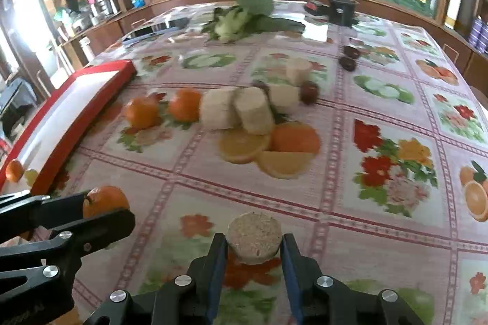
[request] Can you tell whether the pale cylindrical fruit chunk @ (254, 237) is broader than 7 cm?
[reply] no
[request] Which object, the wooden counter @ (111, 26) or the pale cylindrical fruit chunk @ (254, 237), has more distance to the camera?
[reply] wooden counter
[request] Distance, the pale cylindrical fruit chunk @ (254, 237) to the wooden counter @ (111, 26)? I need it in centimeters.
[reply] 167
